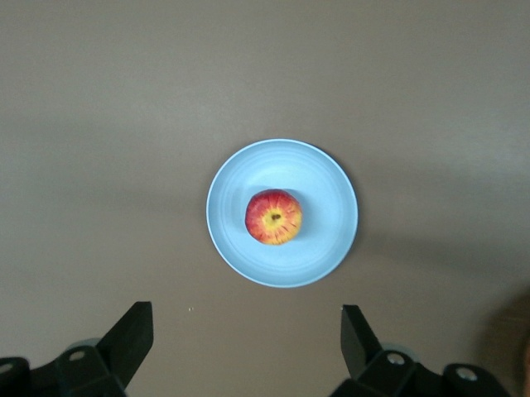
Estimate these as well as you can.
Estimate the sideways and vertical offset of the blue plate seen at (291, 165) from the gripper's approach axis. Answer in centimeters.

4.2 cm right and 8.7 cm up

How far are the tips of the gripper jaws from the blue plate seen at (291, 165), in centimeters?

about 28.5 cm

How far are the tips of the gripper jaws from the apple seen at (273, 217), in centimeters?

about 22.2 cm

